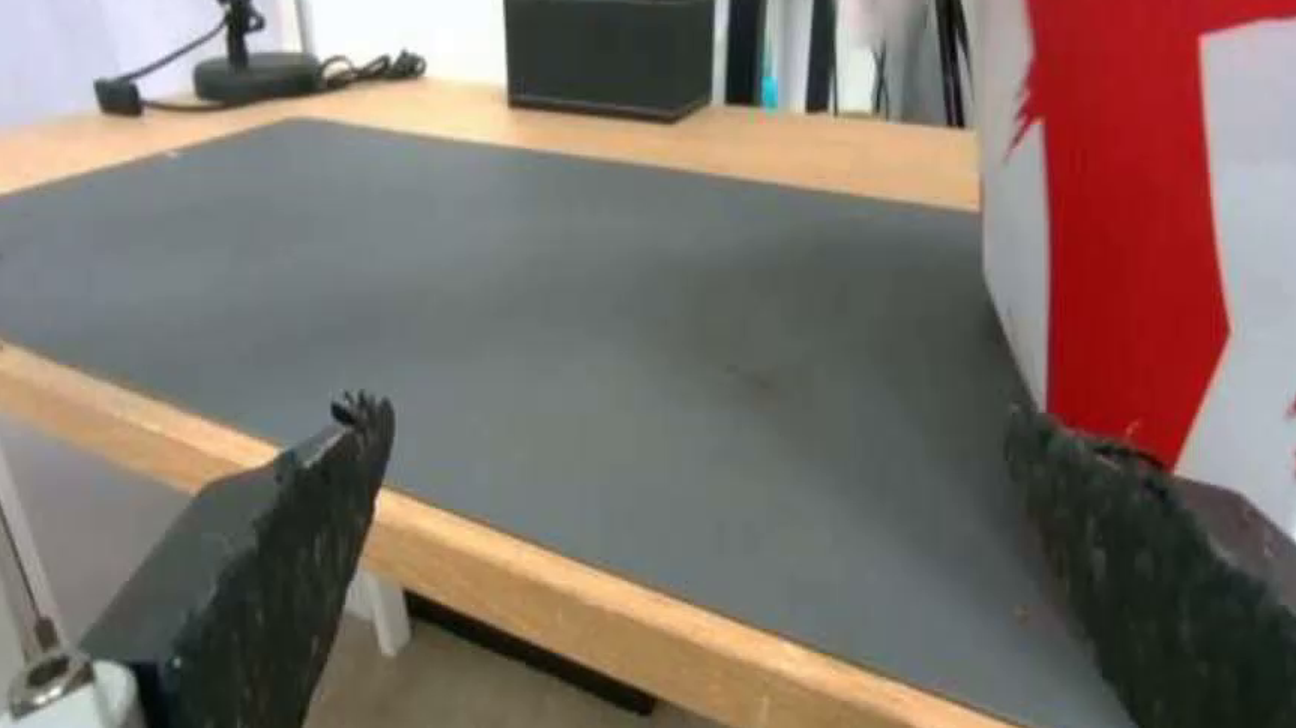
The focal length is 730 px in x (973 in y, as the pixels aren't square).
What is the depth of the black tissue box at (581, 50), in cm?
80.1
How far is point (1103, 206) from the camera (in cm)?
20.2
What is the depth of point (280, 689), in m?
0.087
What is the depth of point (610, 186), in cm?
57.9
